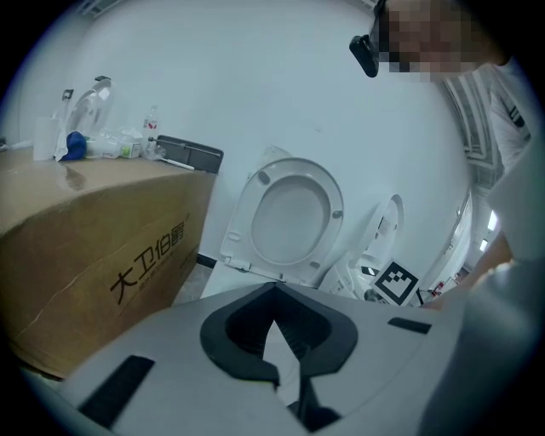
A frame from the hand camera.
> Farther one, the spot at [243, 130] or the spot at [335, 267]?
the spot at [335, 267]
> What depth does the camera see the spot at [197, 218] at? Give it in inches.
22.7 in
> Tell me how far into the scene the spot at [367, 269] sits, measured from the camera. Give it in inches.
26.1 in
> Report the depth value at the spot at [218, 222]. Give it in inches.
27.9 in
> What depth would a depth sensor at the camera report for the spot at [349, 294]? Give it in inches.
22.8 in
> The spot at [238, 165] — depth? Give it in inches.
24.1 in
